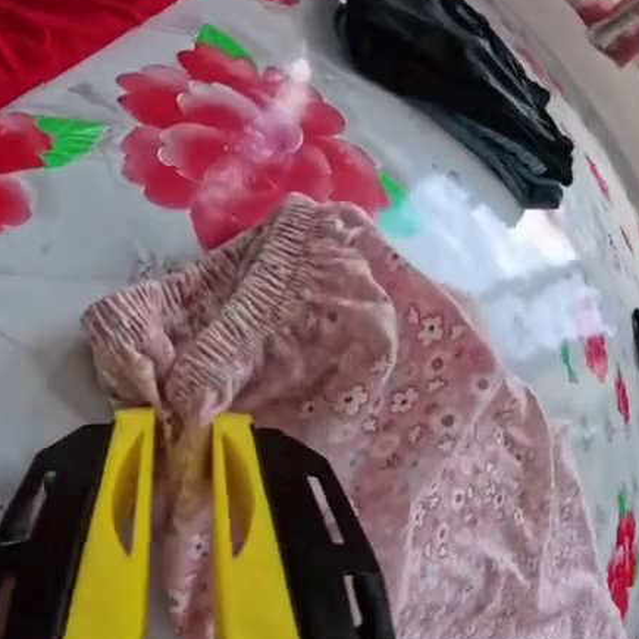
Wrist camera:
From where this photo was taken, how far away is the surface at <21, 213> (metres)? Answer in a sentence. The surface at <21, 213> lies at roughly 0.158 m from the camera.
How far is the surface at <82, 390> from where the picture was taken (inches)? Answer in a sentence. Relative to the camera, the surface at <82, 390> sits at a depth of 5.8 in.
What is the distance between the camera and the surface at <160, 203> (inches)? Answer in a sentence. The surface at <160, 203> has a depth from the camera of 8.0 in.
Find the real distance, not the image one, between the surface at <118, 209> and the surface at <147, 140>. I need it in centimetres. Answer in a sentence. The 3D distance between the surface at <118, 209> and the surface at <147, 140> comes to 5.4 cm.
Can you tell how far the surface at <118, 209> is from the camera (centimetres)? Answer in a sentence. Seen from the camera, the surface at <118, 209> lies at a depth of 18.9 cm.
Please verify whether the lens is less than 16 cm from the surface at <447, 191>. Nope.
